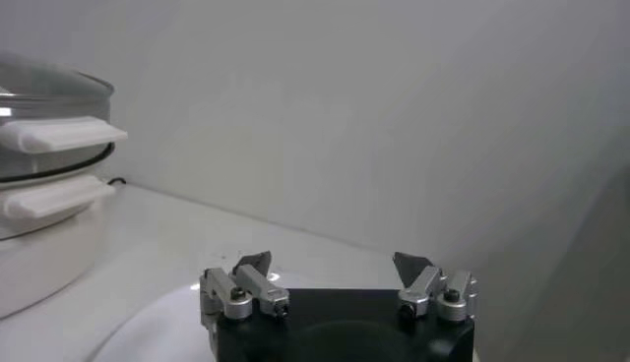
### Between point 454,83 and the plate seen at 149,329, which is further from where the shot was taken? Tell me briefly.
Point 454,83 is further away.

### How far away does point 154,251 sit from the point where this was shot? Tell me briefly.
Close to 47.2 cm.

### Which is farther from the spot the photo was taken from, point 84,80 or point 380,301? Tell me briefly.
Point 84,80 is deeper.

### Estimate the distance from the camera to point 312,180. Tell me briefly.
59.7 cm or so.

### the depth at point 420,124? Tell me briefly.
Point 420,124 sits about 53.8 cm away.

### Looking at this photo, what's the depth of point 460,322? Tell me briefly.
14.5 cm.

